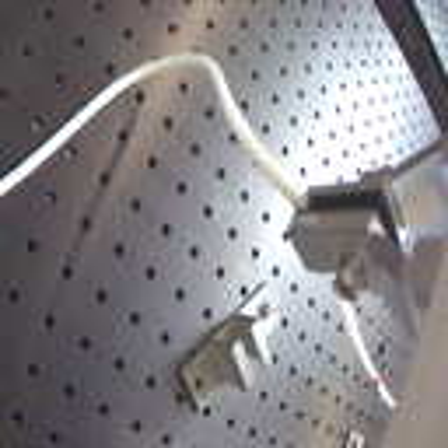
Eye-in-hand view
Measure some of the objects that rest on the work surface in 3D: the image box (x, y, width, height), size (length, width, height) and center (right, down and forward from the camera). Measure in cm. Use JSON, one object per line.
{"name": "silver metal bracket", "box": [182, 284, 98, 126], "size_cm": [9.3, 3.1, 2.9], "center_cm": [1.5, 6.7, 26.2]}

